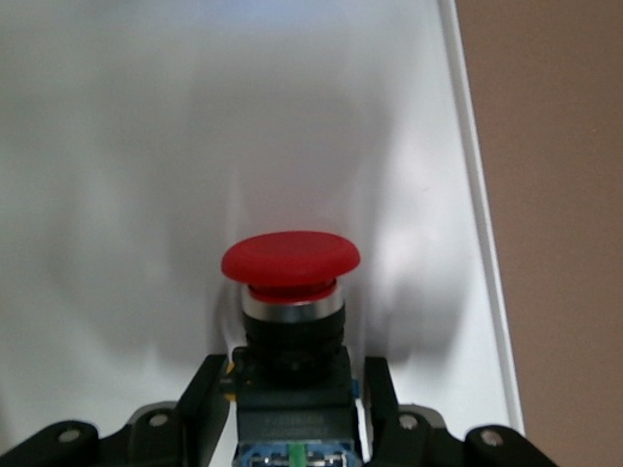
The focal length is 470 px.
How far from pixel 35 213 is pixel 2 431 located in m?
0.08

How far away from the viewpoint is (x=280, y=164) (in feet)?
0.49

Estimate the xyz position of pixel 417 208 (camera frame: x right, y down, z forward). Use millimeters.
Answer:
(34, -8, 149)

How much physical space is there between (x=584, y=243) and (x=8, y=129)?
194 mm

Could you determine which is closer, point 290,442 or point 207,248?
point 290,442

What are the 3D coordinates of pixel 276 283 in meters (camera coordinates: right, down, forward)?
(-0.009, 0.013, 0.124)

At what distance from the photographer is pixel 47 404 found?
16.8cm

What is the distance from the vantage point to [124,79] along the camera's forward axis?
0.476ft

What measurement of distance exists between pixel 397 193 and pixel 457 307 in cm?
4.4

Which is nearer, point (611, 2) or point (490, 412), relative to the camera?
point (611, 2)

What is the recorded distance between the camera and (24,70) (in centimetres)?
14.6

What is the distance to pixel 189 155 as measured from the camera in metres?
0.15

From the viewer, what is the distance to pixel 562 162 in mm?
149

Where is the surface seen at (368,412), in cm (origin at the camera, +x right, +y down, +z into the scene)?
(1.8, 5.5, 14.4)

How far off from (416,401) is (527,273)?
5.9cm

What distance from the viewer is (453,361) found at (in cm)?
15.8

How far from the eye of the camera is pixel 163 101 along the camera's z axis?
146 millimetres

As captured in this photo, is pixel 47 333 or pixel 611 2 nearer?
pixel 611 2

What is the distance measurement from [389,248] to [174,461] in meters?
0.09

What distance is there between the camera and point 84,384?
16.6 cm

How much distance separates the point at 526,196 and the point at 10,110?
0.17 meters
